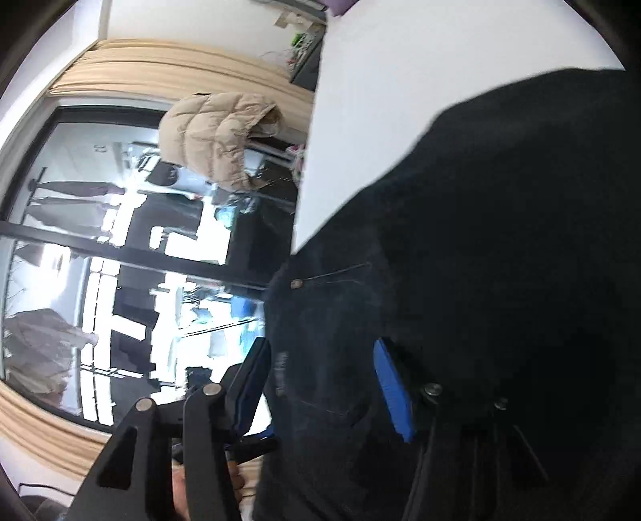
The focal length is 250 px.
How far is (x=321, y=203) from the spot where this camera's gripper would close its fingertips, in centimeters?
22.0

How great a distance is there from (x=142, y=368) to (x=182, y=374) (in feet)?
1.372

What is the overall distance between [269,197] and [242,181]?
29.4cm

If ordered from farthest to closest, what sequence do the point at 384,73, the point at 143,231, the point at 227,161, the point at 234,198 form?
1. the point at 143,231
2. the point at 234,198
3. the point at 227,161
4. the point at 384,73

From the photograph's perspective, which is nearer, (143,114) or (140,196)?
(143,114)

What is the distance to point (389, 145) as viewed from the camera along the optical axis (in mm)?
201

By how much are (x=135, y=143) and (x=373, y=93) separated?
1928mm

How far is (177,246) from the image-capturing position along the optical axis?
209.4 centimetres

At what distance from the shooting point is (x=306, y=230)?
330 mm

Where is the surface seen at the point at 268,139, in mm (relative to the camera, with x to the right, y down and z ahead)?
(-299, -770, 1222)

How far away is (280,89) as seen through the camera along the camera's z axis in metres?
1.254

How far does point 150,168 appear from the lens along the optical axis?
167.6 centimetres

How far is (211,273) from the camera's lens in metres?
1.019

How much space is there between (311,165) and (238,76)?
142.3 centimetres

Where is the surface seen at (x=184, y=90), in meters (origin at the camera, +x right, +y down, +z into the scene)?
(-0.793, -1.074, 0.961)

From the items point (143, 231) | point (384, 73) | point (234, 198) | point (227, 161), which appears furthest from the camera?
point (143, 231)

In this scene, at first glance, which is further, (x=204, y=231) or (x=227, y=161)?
(x=204, y=231)

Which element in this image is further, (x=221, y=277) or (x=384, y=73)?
(x=221, y=277)

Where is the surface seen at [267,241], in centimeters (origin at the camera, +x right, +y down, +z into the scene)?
(-32.8, -20.8, 147.6)

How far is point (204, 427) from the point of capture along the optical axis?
0.058 meters

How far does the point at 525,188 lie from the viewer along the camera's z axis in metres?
0.084

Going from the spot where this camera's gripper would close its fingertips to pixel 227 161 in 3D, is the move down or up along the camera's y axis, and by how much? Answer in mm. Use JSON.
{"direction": "up", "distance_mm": 573}

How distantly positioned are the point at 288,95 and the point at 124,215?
72.43 inches

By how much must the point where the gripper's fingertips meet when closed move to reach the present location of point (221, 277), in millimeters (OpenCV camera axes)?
(-440, -28, 897)

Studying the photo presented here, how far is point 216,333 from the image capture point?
7.038ft

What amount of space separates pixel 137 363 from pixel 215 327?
906mm

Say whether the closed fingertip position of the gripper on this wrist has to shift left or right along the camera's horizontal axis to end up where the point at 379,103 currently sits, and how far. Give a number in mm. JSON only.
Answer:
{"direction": "right", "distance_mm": 66}
